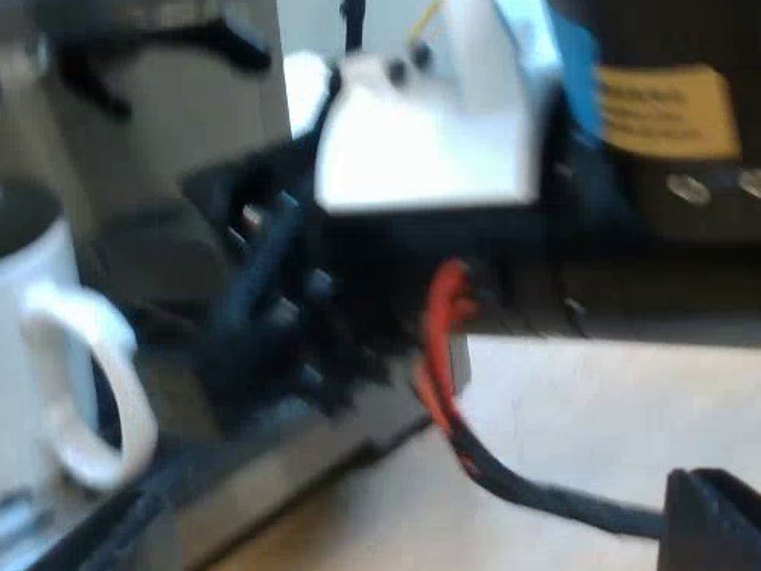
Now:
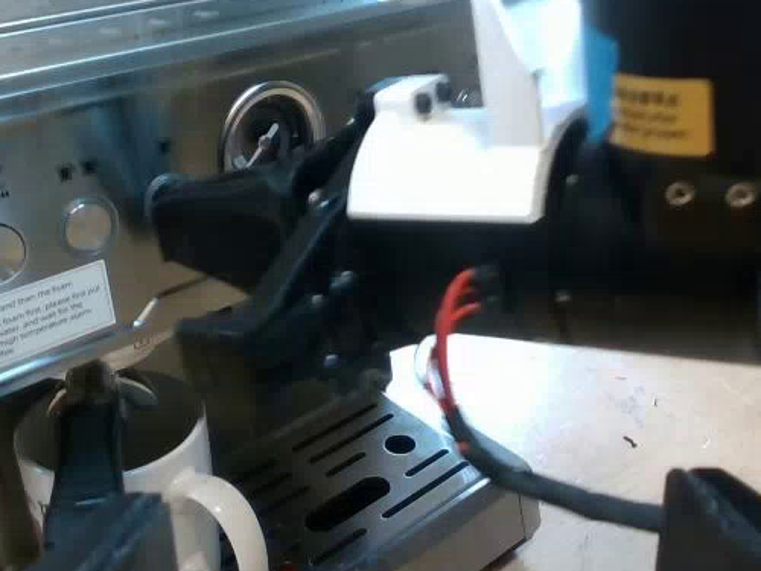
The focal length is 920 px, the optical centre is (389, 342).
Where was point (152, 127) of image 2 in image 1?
out of view
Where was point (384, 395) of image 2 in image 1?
hidden
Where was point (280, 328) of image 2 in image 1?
moved
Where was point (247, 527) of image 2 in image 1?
[128, 356]
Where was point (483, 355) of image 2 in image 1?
hidden
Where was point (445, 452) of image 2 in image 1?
hidden
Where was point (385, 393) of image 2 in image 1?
hidden
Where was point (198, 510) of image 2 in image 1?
[64, 342]
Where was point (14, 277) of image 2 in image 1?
out of view
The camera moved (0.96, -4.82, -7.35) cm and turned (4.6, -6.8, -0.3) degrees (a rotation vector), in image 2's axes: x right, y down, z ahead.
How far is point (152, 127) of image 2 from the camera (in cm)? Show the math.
Match in image 1: out of view, so can't triangulate
Depth ≈ 29.2 cm
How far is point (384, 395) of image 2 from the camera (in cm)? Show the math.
Match in image 1: hidden, so can't triangulate
Depth ≈ 58.3 cm
